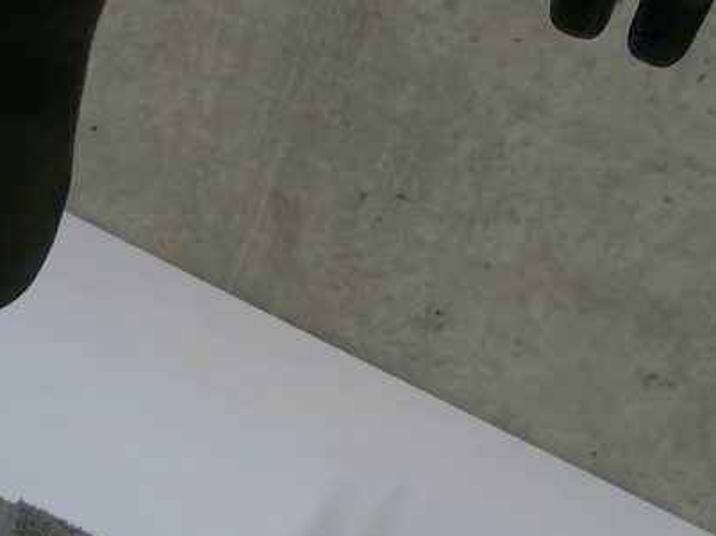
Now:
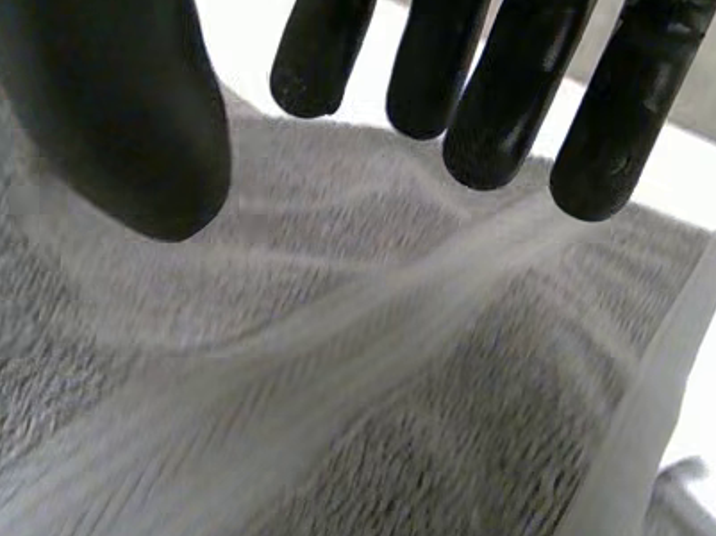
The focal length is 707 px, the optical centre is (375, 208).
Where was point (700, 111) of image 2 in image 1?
[299, 307]
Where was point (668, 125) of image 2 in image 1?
[272, 321]
